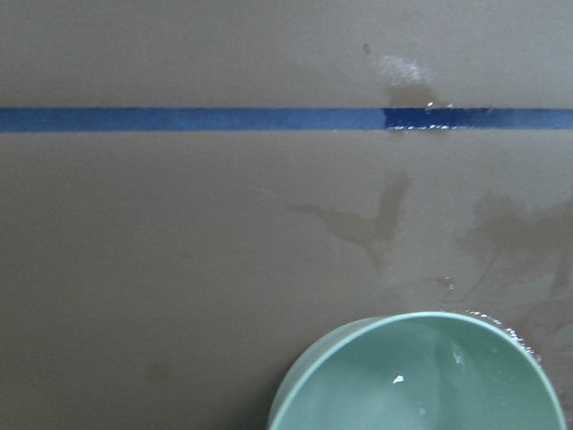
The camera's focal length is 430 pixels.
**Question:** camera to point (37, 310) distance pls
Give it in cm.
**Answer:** 16.5 cm

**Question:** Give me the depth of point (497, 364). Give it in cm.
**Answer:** 19.3 cm

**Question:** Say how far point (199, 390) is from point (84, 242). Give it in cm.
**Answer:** 7.5 cm

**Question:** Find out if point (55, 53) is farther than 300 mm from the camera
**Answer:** No

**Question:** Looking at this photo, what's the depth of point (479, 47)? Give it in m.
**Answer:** 0.206 m

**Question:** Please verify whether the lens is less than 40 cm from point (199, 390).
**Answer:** Yes

